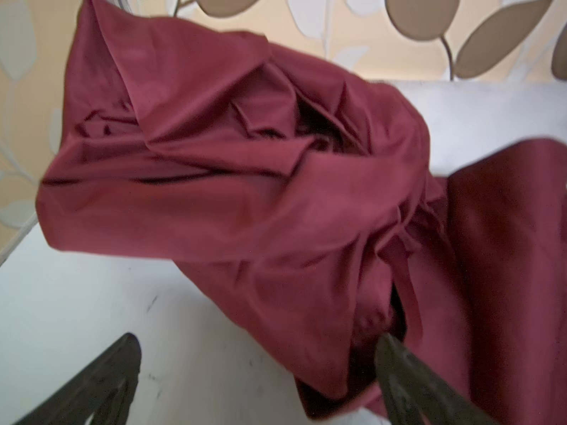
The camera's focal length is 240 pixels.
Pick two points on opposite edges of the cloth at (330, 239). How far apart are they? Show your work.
Real size ≈ 17.4 cm
Edges: (285, 366), (386, 84)
Size in pixels = √((386 − 285)² + (366 − 84)²) = 300 px
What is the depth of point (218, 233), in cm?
10.1
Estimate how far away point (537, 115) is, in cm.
28.5
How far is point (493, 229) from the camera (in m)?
0.14
